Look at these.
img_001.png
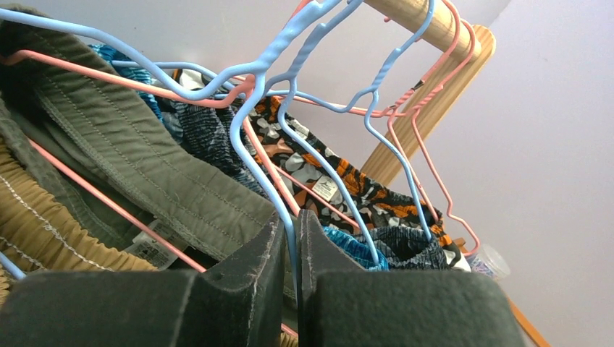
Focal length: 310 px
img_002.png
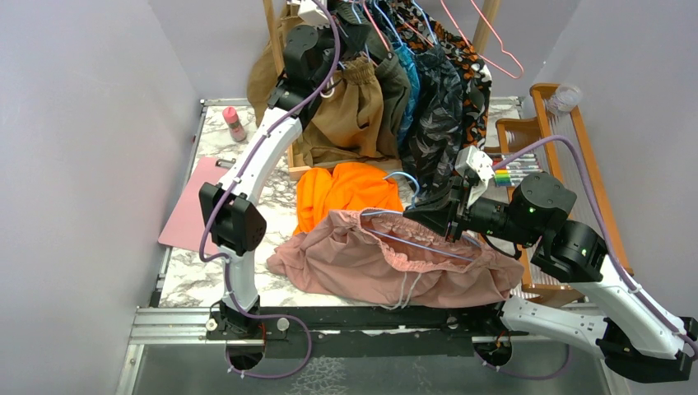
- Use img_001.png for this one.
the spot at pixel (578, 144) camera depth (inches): 21.2
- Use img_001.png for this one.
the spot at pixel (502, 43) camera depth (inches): 23.7
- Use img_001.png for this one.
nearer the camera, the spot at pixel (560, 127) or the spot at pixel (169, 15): spot at pixel (169, 15)
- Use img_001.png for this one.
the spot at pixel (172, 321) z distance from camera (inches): 1.2
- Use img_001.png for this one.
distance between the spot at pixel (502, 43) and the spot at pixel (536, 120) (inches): 6.4
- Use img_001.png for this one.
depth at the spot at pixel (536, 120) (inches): 22.6
